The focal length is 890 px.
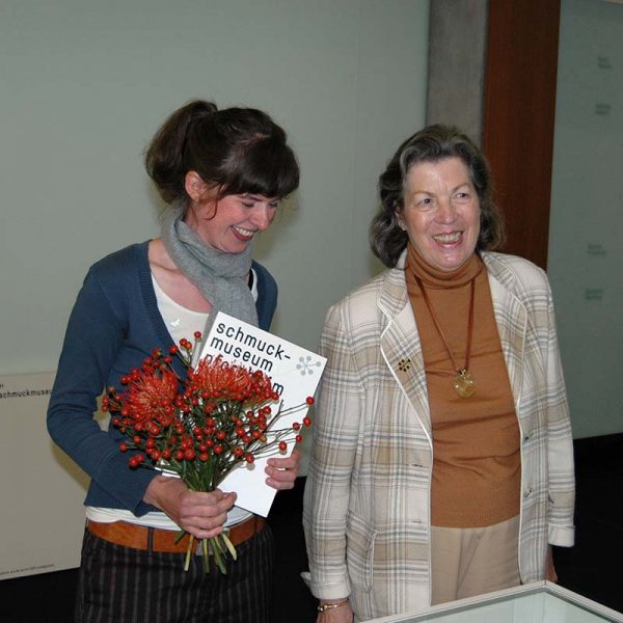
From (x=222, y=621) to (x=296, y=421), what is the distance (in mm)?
455

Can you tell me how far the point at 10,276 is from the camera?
4.07m

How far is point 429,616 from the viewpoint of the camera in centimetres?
154

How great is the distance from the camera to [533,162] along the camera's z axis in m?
5.14

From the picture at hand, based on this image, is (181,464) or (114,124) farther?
(114,124)

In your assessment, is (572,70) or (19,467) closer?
(19,467)

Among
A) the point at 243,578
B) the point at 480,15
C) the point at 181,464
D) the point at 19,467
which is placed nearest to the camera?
the point at 181,464

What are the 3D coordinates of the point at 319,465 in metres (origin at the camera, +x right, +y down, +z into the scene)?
(0.02, 0.36, 2.07)

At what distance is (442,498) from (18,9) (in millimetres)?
3060

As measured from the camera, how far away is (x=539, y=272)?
88.0 inches

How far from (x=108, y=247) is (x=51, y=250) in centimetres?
28

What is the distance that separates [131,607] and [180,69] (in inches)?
124

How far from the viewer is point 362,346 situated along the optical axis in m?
2.04

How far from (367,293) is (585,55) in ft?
13.5

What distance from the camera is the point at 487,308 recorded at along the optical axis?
2137mm

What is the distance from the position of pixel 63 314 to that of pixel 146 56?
129cm

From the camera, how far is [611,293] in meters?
5.98

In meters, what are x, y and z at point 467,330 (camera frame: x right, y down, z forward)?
(0.37, 0.05, 2.10)

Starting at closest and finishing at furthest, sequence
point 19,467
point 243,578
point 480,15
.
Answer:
point 243,578, point 19,467, point 480,15

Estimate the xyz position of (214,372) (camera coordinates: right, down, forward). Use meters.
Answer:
(-0.17, 0.11, 1.55)

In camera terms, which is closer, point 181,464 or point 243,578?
point 181,464

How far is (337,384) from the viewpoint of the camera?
2.03 metres

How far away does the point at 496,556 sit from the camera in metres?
2.01
